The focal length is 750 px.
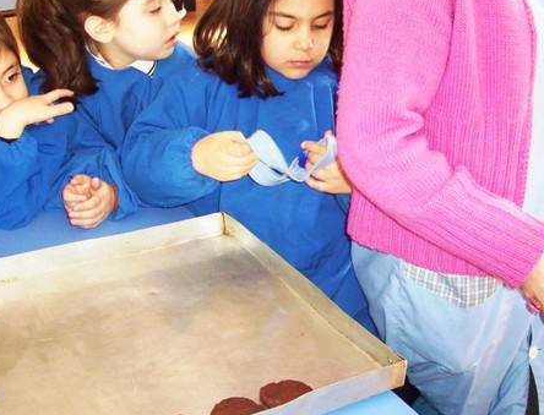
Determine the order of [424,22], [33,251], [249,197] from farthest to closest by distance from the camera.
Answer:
[249,197] → [33,251] → [424,22]

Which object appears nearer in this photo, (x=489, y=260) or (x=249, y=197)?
(x=489, y=260)

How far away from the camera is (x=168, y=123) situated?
50.0 inches

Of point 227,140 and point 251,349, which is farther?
point 227,140

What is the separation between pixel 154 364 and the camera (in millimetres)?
852

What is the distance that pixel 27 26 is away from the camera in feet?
4.58

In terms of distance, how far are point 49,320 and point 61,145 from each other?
18.7 inches

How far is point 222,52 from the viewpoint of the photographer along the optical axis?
4.18 ft

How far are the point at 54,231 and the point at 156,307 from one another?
13.4 inches

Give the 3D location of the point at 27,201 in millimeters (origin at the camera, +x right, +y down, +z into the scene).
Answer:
(-411, -10, 1239)

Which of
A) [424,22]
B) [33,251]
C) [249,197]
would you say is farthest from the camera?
[249,197]

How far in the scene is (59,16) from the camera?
4.52 feet

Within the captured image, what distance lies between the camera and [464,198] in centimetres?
82

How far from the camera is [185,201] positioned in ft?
3.92

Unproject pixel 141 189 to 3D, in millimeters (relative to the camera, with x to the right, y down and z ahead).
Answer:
(-214, -30, 1216)

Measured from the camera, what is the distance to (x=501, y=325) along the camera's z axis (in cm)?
105

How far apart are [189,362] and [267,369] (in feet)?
0.30

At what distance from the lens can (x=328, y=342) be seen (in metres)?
0.90

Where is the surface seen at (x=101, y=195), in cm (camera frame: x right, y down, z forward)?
(-28, -2, 121)

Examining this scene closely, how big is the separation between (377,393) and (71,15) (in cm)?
93

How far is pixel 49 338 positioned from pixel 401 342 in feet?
1.62

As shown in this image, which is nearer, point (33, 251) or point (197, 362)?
point (197, 362)

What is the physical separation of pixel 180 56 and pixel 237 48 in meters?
0.20
